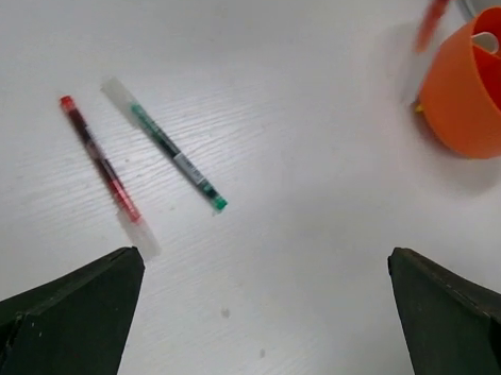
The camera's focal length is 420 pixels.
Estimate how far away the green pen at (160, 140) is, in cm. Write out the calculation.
True size: about 14.3 cm
Edge pixels: (106, 81), (222, 209)
Size in pixels = sqrt((222 - 106)^2 + (209 - 81)^2) = 173 px
Distance = focal length * true size / size in pixels = 420 * 14.3 / 173 = 34.7 cm
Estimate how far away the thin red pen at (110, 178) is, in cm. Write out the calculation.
True size: about 11.2 cm
Edge pixels: (62, 97), (136, 222)
Size in pixels = sqrt((136 - 62)^2 + (222 - 97)^2) = 145 px
Distance = focal length * true size / size in pixels = 420 * 11.2 / 145 = 32.4 cm
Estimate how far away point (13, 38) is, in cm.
31.9
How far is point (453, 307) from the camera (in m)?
0.097
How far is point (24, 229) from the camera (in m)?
0.294
